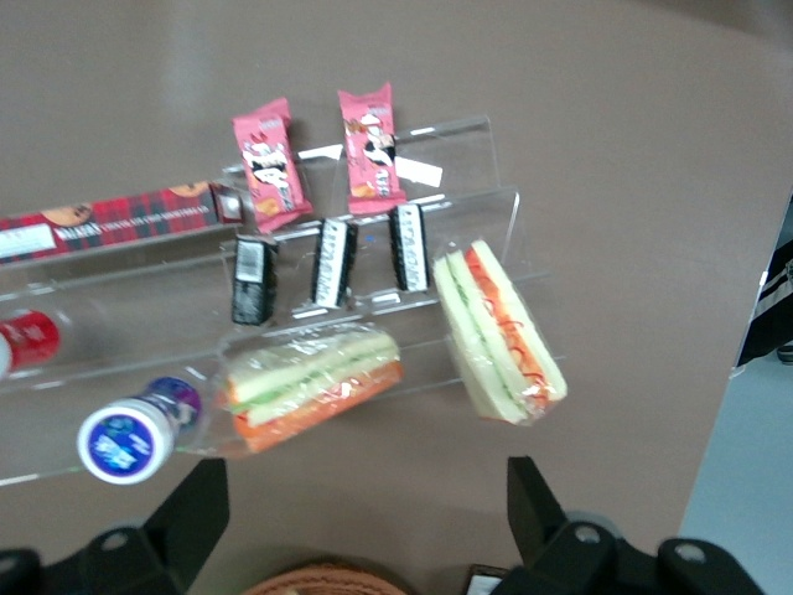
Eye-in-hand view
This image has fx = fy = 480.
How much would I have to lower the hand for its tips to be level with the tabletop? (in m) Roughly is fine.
0.40 meters.
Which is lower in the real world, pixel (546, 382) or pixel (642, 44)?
Pixel (642, 44).
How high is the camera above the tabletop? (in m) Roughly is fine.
0.55 meters.
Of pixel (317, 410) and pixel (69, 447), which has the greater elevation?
Pixel (317, 410).
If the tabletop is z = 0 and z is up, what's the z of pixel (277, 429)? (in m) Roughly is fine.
0.24 meters.
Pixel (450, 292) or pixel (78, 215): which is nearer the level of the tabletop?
Pixel (78, 215).
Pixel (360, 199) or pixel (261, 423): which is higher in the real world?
Pixel (261, 423).
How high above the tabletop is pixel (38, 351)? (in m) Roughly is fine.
0.12 meters.
